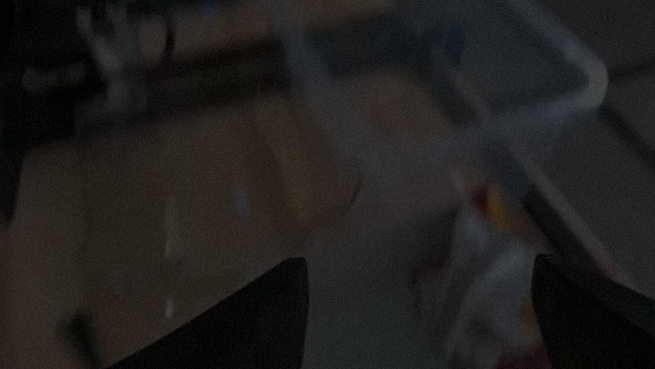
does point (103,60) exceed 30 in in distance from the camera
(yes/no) No.
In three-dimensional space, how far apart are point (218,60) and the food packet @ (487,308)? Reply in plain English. The actual distance between point (218,60) and the food packet @ (487,308) is close to 15.4 in.
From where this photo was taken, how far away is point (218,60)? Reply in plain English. The estimated depth of point (218,60) from the camera is 21.2 in.
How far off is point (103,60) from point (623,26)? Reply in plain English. Measured point to point, point (623,26) and point (103,60) are 90.1 in apart.
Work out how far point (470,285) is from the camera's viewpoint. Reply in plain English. The distance from the camera to point (470,285) is 11.2 in.
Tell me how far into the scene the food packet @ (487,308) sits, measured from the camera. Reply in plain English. Seen from the camera, the food packet @ (487,308) lies at a depth of 10.7 in.
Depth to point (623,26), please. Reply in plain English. The range from the camera to point (623,26) is 79.5 in.
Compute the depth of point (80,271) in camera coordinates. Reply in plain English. Point (80,271) has a depth from the camera of 16.0 in.
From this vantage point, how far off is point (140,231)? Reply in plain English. The distance from the camera to point (140,231) is 16.8 in.
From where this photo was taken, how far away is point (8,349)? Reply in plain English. Point (8,349) has a depth from the camera of 14.5 in.
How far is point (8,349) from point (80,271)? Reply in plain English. The real-world distance between point (8,349) and point (80,271) is approximately 2.7 in.
